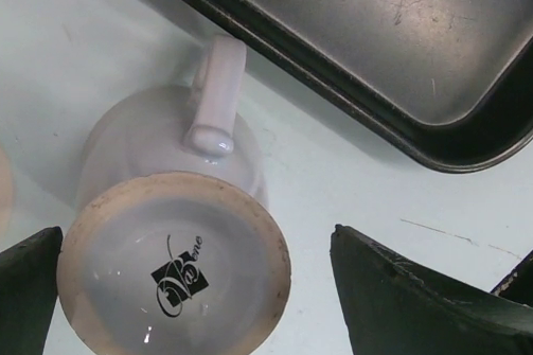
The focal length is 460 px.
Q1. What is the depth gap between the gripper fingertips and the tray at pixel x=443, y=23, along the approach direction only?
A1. 10.2 centimetres

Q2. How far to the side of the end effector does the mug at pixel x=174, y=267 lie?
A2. left: 0.6 centimetres

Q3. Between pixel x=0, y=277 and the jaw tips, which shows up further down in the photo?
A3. pixel x=0, y=277

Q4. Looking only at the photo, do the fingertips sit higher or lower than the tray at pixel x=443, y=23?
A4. lower

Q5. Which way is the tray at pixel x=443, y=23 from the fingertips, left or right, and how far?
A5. right: 11.0 centimetres

